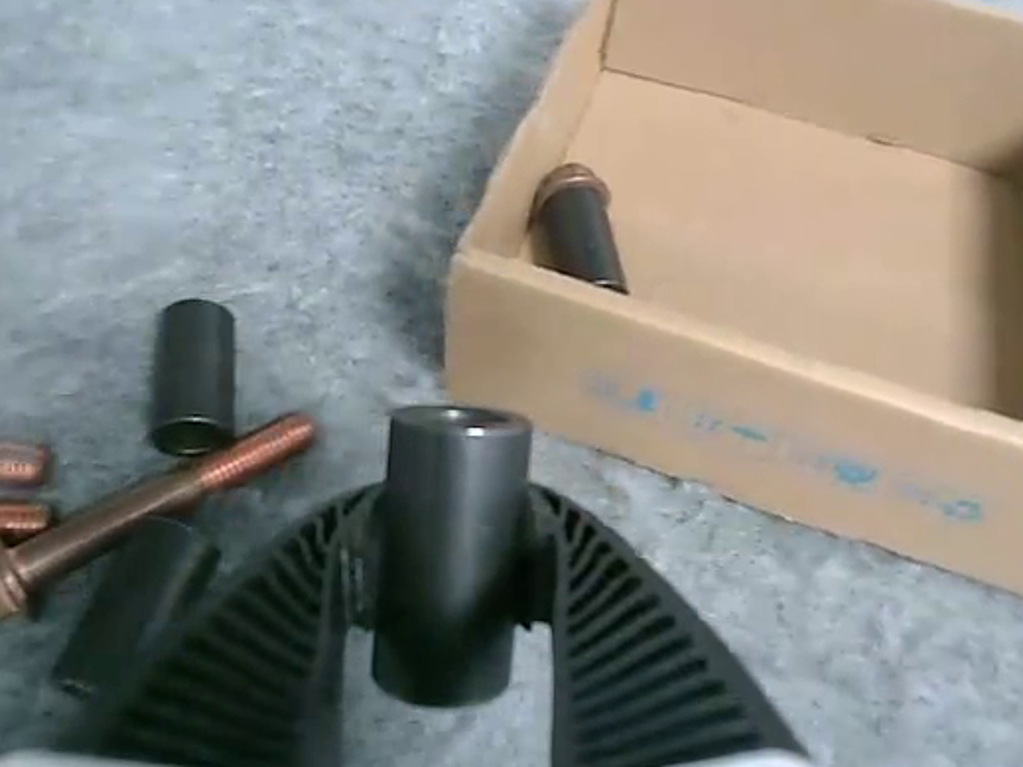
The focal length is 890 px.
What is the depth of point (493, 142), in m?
0.27
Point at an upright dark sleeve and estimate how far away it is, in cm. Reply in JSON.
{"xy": [452, 535], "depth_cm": 11.3}
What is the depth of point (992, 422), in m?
0.16
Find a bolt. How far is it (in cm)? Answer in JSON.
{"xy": [131, 511], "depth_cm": 18.0}
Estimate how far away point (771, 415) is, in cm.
17.3
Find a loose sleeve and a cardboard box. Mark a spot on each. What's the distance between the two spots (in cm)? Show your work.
Loose sleeve: pixel (192, 379), depth ≈ 19.2 cm
Cardboard box: pixel (753, 434), depth ≈ 17.9 cm
Gap in the image plane ≈ 11.8 cm
Depth gap = 19.2 - 17.9 = 1.3 cm
Straight-line distance = √(gap in the image plane² + depth gap²) = √(11.8² + 1.3²) = 11.9 cm
